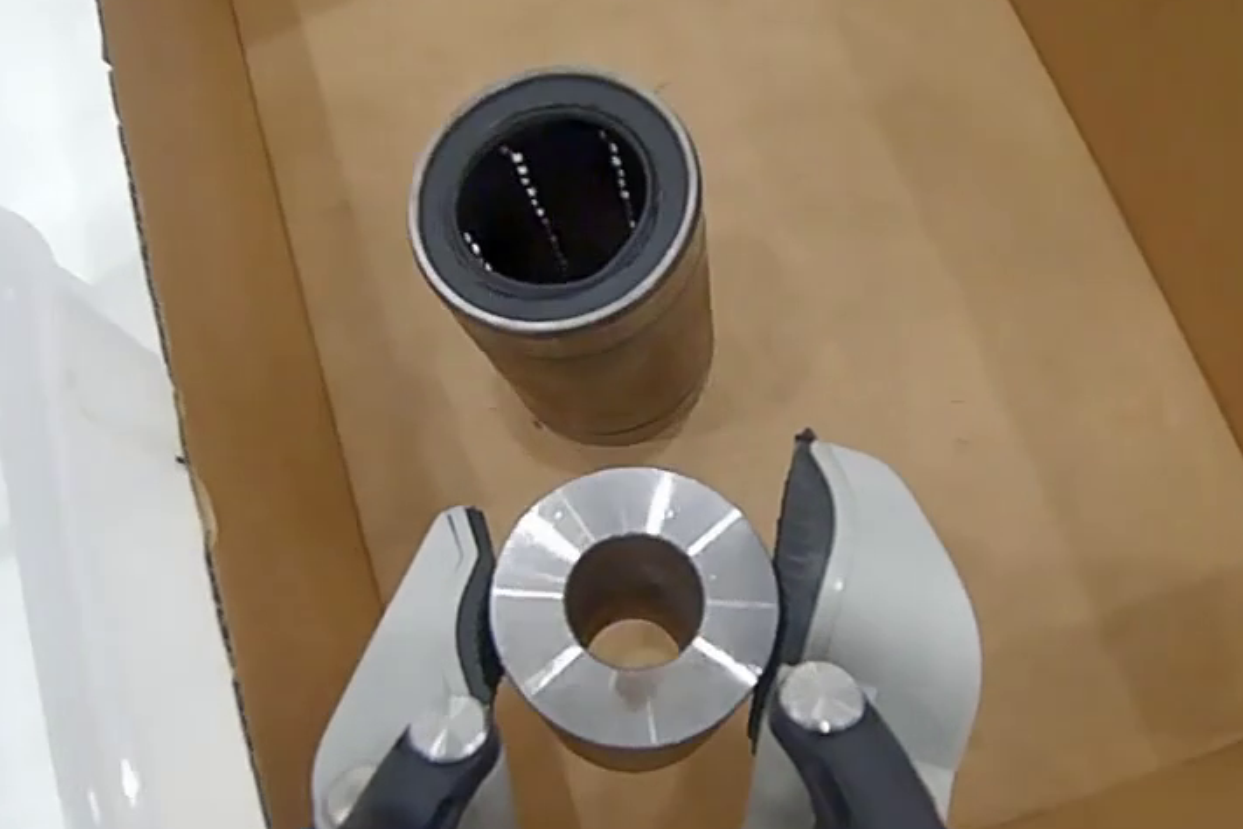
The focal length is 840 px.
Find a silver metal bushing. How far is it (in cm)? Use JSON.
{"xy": [544, 579], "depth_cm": 10.9}
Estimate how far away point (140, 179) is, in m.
0.158
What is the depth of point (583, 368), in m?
0.152
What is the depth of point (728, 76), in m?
0.215
